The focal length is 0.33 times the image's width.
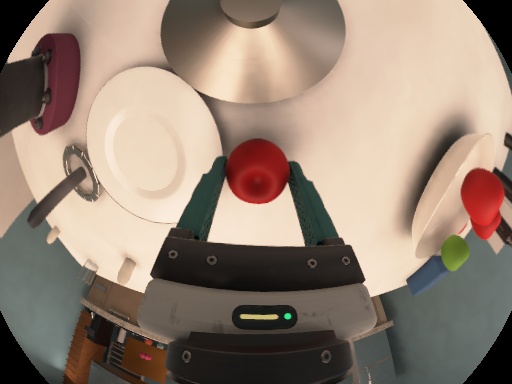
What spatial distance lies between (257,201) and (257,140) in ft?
0.173

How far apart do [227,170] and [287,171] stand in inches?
1.98

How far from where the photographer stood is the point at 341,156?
0.614 ft

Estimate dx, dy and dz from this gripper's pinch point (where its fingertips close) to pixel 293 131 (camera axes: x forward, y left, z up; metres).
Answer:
(0.006, -0.039, 0.039)

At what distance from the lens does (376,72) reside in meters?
0.124

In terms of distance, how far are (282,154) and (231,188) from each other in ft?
0.172

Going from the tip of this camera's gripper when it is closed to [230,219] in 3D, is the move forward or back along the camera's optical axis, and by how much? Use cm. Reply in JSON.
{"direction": "forward", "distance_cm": 7.8}

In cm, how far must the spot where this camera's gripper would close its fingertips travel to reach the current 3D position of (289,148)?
4.6

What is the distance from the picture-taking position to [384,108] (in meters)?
0.147

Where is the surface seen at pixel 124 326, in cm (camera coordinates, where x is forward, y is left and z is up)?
(118.9, 165.9, -169.7)

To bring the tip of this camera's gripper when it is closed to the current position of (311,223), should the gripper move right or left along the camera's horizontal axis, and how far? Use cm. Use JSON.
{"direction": "right", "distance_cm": 3.0}

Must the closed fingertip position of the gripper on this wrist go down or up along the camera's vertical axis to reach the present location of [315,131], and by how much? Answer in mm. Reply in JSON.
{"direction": "up", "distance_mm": 41}

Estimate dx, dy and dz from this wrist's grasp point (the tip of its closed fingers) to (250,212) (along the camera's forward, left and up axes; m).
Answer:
(0.070, 0.009, -0.054)

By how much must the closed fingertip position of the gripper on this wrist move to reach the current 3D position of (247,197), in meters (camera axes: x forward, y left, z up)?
(-0.022, 0.009, -0.030)

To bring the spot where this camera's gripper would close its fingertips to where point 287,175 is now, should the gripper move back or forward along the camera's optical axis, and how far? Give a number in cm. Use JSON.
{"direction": "back", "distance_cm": 2.5}

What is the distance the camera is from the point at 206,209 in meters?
0.094

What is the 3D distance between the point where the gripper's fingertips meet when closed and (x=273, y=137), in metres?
0.039

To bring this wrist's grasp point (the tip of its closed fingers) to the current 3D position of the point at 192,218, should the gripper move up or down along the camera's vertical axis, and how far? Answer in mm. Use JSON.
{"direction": "down", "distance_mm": 40}

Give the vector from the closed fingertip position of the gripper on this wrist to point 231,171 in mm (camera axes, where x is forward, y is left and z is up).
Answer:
(-31, 21, -9)

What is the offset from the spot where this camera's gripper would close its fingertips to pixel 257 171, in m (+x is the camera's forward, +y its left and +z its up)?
(-0.035, 0.000, -0.010)
